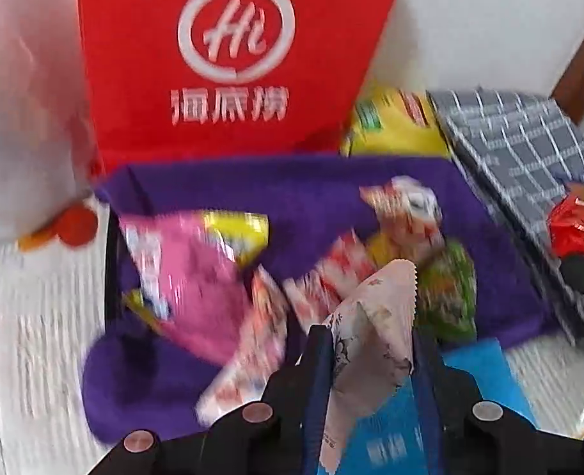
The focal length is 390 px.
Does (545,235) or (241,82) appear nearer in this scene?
(241,82)

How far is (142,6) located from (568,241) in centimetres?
28.8

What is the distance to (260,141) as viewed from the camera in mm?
336

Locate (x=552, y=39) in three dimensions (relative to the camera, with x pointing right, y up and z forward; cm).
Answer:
(38.6, 31.5, 45.2)

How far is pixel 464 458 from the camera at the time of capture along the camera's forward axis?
2.42 inches

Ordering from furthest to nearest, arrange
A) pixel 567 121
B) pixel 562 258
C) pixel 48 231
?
pixel 567 121, pixel 48 231, pixel 562 258

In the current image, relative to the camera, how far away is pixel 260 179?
1.151 ft

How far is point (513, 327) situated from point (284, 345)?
0.175 meters

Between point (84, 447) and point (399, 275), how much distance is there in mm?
228

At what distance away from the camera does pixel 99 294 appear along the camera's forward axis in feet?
0.912

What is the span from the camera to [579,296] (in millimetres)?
284

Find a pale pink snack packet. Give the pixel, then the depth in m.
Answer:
(374, 337), 0.117 m

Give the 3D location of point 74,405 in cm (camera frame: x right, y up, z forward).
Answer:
(-15.4, -11.0, 22.1)

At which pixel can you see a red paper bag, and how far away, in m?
(243,17), 0.243 m

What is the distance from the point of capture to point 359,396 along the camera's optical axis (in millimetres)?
126

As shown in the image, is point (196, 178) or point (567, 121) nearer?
point (196, 178)

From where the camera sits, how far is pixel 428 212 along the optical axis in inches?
11.54

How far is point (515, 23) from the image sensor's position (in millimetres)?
420

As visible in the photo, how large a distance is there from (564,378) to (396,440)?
20.9 cm

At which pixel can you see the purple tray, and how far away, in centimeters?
(300,190), 36.3 centimeters
